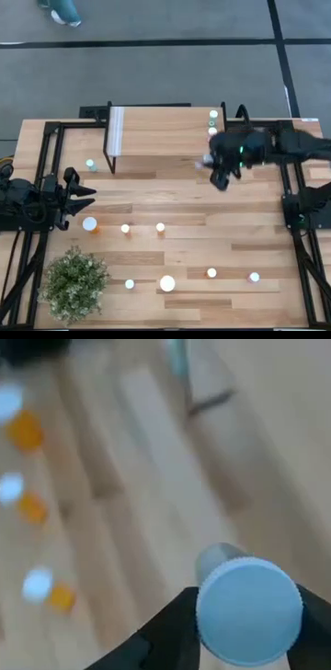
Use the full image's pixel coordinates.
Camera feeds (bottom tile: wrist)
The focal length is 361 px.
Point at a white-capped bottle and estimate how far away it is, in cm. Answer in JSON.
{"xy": [248, 612], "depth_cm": 8.6}
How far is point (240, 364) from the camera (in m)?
0.30
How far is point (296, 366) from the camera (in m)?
0.30
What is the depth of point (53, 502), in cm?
43.2
